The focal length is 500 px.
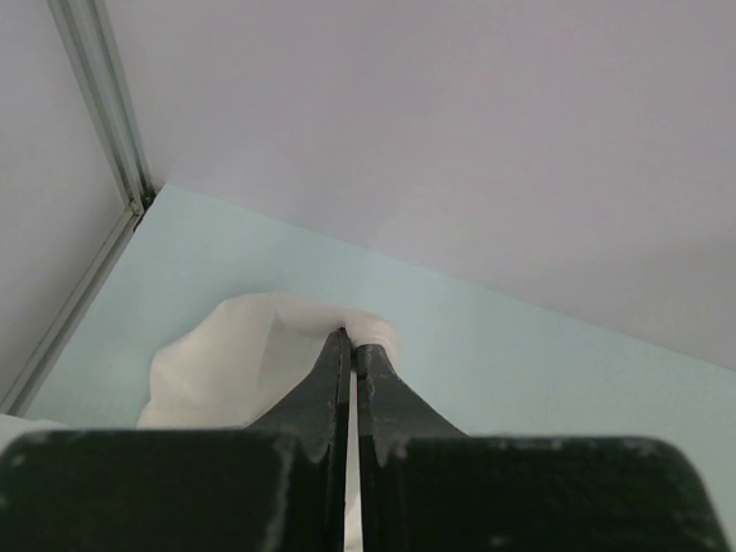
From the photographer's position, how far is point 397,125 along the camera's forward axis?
454 mm

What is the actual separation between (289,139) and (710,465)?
60.2cm

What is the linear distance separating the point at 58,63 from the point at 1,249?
17.0 centimetres

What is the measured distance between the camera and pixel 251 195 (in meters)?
0.60

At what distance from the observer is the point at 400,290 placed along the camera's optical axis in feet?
2.01

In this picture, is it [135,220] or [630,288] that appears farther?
[135,220]

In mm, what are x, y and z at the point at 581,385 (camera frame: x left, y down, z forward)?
(-255, 131, 599)

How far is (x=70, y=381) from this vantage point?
49.1cm

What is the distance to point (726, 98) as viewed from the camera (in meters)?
0.36

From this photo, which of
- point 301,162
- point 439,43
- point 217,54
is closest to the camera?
point 439,43

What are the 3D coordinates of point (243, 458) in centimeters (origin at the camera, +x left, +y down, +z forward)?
(0.8, 1.2, 3.4)

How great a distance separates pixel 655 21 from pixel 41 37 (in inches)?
17.85

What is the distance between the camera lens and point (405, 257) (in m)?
0.62

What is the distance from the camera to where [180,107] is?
0.50 m

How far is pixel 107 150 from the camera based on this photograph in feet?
1.78

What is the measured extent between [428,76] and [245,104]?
18.1 cm

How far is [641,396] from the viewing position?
607 millimetres

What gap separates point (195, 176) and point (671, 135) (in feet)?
1.59

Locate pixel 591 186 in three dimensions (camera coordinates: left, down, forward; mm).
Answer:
(-202, -81, 457)

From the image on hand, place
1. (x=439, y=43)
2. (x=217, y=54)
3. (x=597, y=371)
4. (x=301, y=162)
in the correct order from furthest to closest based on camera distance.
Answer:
(x=597, y=371) > (x=301, y=162) > (x=217, y=54) > (x=439, y=43)

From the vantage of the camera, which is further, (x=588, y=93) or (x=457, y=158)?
(x=457, y=158)

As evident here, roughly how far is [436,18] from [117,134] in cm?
35.7

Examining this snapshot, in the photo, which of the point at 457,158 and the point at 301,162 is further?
the point at 301,162
